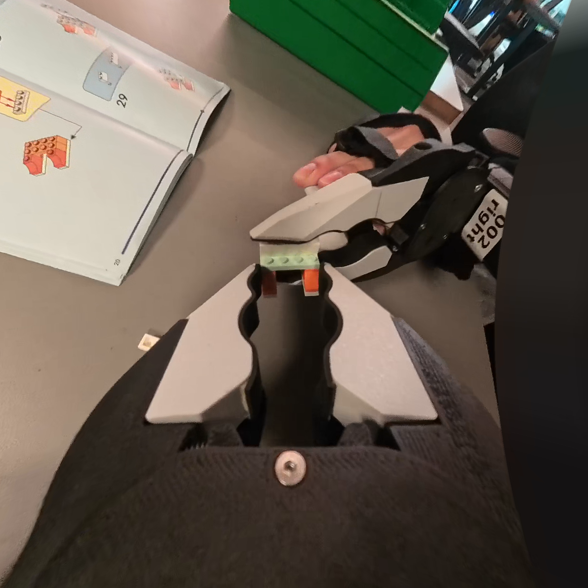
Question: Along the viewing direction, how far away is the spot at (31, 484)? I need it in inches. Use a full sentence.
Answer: The distance from the camera to the spot at (31, 484) is 4.3 inches.

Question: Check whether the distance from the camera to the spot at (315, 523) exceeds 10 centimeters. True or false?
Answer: false

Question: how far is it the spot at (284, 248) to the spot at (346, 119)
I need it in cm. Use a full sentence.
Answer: The distance of the spot at (284, 248) from the spot at (346, 119) is about 30.7 centimeters.

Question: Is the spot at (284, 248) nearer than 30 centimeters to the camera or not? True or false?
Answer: true

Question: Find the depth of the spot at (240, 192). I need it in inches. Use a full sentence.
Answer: From the viewpoint of this photo, the spot at (240, 192) is 8.7 inches away.

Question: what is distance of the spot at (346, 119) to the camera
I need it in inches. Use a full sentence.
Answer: The distance between the lens and the spot at (346, 119) is 13.7 inches.

